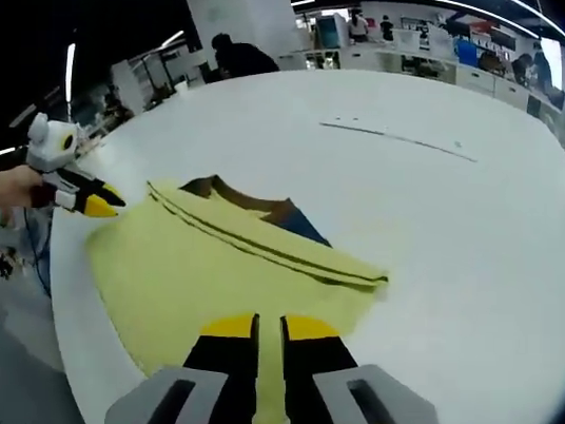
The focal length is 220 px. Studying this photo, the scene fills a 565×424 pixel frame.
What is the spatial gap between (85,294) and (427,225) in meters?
0.427

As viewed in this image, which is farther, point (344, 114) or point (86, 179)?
point (344, 114)

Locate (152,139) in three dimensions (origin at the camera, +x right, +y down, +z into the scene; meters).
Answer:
(-0.417, -0.238, 0.608)

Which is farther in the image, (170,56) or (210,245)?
(170,56)

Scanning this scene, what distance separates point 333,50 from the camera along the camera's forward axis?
174.8cm

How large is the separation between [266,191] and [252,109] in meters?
0.379

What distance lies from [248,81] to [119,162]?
2.263 feet

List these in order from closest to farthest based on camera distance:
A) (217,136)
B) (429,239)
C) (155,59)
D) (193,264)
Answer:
(429,239) → (193,264) → (217,136) → (155,59)

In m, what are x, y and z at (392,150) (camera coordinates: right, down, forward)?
(0.162, -0.091, 0.291)

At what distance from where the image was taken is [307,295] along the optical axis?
0.162 meters

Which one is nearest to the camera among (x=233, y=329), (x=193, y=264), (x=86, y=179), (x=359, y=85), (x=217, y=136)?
(x=233, y=329)

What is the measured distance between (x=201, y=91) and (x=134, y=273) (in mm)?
1201

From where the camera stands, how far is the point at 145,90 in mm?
4445

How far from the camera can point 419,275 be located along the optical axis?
0.513 feet

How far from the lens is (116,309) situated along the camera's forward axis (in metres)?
0.175

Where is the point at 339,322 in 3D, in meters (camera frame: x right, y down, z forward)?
(0.042, 0.078, 0.142)

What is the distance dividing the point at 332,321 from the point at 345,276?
0.036 m

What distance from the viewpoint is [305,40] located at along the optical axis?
1914 millimetres

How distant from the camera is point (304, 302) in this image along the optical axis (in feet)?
0.519

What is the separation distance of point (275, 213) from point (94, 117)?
20.084 feet

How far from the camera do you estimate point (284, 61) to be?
2.323m

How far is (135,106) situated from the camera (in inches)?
172.25

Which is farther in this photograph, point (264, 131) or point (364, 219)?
point (264, 131)
